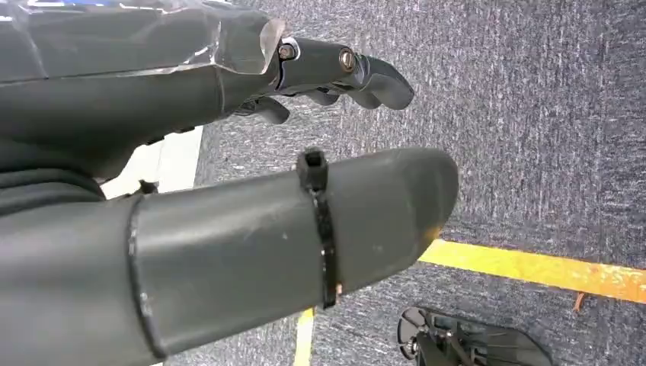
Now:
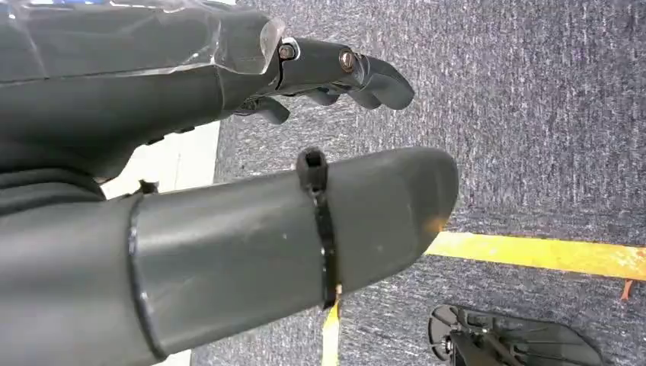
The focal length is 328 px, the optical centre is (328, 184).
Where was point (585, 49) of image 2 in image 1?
[559, 72]
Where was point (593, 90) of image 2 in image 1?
[564, 112]
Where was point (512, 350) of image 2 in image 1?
[472, 353]
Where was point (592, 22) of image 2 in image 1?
[567, 46]
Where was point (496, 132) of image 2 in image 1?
[473, 144]
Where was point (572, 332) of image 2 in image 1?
[528, 338]
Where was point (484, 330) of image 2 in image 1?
[449, 333]
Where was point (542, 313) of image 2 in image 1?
[503, 319]
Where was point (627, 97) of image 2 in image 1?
[593, 122]
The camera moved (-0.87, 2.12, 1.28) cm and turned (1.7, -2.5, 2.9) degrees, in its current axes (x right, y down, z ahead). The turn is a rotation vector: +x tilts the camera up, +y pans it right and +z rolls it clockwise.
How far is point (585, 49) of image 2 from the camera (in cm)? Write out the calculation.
Match in image 1: (559, 72)
Lens distortion: small
With the camera's turn undone = (559, 72) rotated by (-1.7, 2.5, -2.9) degrees = (573, 67)
Parallax in y = 67 − 49 = 18 px
Pixels from centre = 67 − 184 = -117 px
Depth = (focal length × move down − pixels from centre × move ahead) / parallax = (328 × 2.12 − (-117) × 1.28) / 18 = (695.36 − (-149.76)) / 18 = 845.12 / 18 = 47.0 cm
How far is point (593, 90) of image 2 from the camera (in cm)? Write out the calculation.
Match in image 1: (564, 112)
Lens distortion: small
With the camera's turn undone = (564, 112) rotated by (-1.7, 2.5, -2.9) degrees = (581, 107)
Parallax in y = 107 − 90 = 17 px
Pixels from centre = 107 − 184 = -77 px
Depth = (focal length × move down − pixels from centre × move ahead) / parallax = (328 × 2.12 − (-77) × 1.28) / 17 = (695.36 − (-98.56)) / 17 = 793.92 / 17 = 46.7 cm
